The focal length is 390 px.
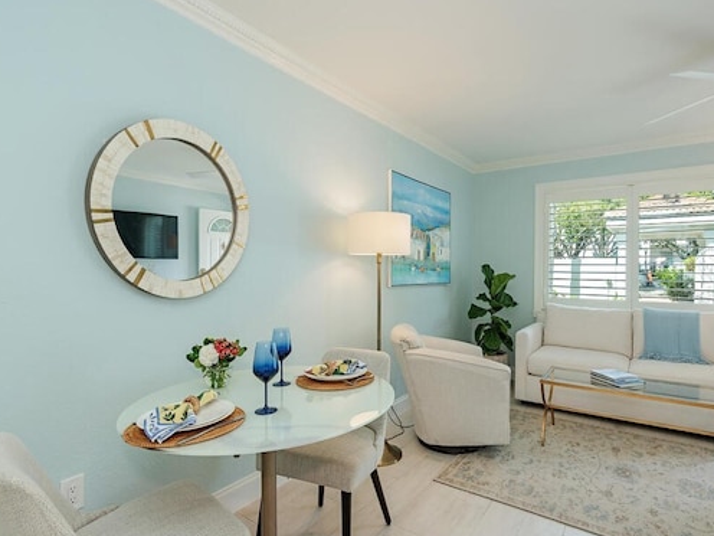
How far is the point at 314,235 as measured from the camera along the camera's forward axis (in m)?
2.57

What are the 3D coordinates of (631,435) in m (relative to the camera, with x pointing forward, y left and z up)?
(2.73, -2.06, -1.25)

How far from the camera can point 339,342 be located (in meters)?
2.74

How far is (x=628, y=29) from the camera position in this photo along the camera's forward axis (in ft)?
6.33

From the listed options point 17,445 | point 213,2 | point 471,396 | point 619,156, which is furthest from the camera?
point 619,156

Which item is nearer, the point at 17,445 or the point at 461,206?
the point at 17,445

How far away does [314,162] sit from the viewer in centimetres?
257

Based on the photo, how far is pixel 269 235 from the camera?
7.49 ft

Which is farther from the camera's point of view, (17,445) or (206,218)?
(206,218)

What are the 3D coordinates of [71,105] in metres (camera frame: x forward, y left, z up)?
(1.57, 1.05, 0.60)

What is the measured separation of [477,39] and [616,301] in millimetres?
3021

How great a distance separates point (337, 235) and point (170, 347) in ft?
4.21

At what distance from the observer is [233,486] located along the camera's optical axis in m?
2.10

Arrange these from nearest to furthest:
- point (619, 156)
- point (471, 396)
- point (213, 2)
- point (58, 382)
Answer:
point (58, 382)
point (213, 2)
point (471, 396)
point (619, 156)

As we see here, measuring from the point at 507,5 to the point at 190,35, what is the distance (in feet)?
4.95

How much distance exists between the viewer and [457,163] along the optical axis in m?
4.24

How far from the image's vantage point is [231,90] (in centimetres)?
209

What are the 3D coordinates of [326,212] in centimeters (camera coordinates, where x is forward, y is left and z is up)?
(266, 19, 37)

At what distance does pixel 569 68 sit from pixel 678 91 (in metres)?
0.94

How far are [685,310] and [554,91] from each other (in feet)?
7.85

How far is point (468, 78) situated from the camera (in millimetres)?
2550

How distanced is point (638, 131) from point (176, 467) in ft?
14.0

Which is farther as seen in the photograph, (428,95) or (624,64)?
(428,95)
